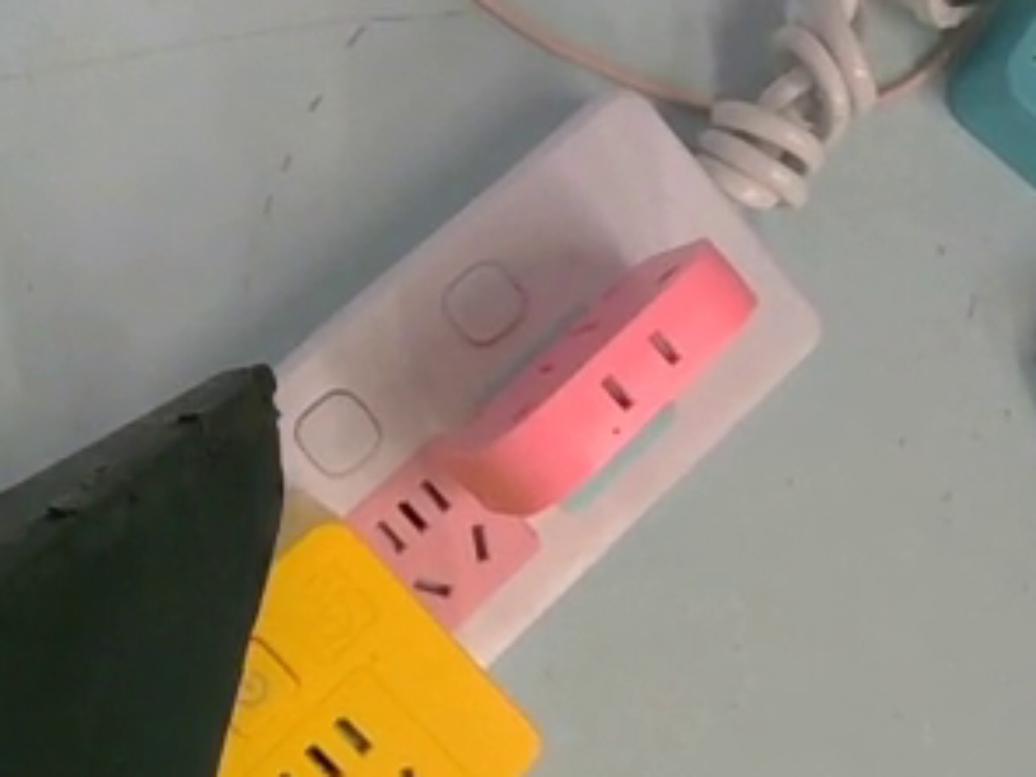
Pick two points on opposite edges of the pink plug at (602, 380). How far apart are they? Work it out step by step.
Physical span ≈ 6.4 cm
Edge pixels: (477, 493), (730, 267)
Span in pixels = sqrt((730 - 477)^2 + (493 - 267)^2) = 339 px
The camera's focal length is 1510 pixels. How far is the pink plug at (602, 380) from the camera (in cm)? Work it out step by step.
Depth = focal length * physical span / span in pixels = 1510 * 6.4 / 339 = 28.5 cm
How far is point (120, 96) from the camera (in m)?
0.339
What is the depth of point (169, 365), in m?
0.335
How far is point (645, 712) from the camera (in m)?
0.364
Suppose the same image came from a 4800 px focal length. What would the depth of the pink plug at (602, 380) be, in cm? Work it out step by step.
Depth = focal length * physical span / span in pixels = 4800 * 6.4 / 339 = 90.6 cm
